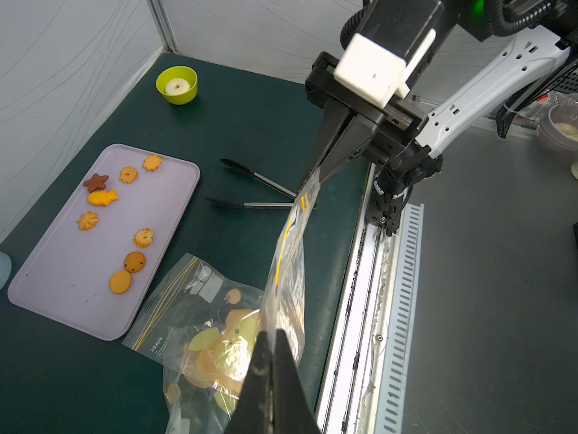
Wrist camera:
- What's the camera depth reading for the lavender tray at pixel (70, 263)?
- 47.5 cm
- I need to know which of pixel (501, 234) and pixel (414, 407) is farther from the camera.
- pixel (501, 234)
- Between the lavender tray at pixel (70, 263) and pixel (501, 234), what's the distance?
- 90.4 cm
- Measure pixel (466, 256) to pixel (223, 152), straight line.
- 57.8 cm
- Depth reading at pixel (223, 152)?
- 60.3 cm
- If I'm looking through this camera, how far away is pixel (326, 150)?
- 20.0 cm
